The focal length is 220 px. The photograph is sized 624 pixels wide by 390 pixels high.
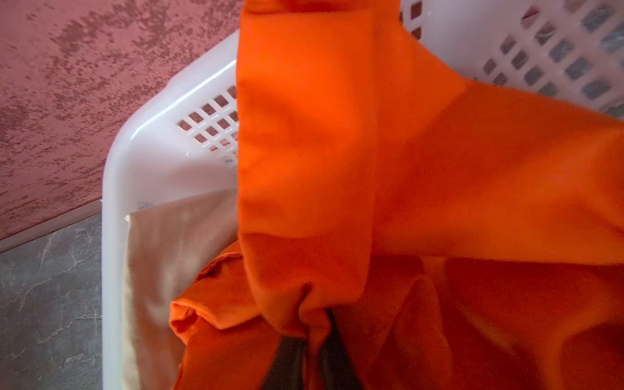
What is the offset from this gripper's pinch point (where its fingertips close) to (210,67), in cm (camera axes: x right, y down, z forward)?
(-5.0, -11.1, 2.1)

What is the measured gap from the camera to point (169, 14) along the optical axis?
12.8 centimetres

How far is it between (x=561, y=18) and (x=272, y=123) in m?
0.12

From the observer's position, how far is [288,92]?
0.09 meters

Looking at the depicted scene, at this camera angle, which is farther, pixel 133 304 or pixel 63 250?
pixel 63 250

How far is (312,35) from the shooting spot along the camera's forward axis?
0.08 metres

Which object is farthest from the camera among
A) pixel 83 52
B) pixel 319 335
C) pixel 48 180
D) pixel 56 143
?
pixel 48 180

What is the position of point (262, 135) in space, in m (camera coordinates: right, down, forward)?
(-0.019, -0.020, 0.088)

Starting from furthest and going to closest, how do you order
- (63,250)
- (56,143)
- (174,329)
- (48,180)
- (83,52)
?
(63,250) > (48,180) > (56,143) > (83,52) > (174,329)

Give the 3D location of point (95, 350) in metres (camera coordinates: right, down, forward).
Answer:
(-0.254, 0.179, 0.261)

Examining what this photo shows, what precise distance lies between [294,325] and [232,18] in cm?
16.4

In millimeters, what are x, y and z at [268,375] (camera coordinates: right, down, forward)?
(-11, 48, 61)

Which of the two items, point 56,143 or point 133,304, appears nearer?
point 133,304

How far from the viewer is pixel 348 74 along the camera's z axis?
0.08m

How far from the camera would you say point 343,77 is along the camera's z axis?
0.08 m

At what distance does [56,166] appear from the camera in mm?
228

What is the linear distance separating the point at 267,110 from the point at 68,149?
0.25 meters

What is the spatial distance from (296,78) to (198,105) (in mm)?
74

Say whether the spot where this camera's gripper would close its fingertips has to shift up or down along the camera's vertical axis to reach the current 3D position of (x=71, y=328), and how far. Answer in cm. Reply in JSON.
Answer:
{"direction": "down", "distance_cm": 11.7}

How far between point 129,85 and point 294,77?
15.3 cm

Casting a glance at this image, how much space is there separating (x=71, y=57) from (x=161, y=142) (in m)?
0.07

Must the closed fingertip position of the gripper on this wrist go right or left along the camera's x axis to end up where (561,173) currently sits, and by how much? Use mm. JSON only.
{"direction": "right", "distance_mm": 89}

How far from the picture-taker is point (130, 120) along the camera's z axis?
0.418 feet

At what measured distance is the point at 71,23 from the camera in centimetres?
12.1

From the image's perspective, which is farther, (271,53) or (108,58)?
(108,58)

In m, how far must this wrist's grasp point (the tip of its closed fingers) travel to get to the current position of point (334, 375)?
0.04

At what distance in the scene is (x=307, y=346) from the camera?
7.1 cm
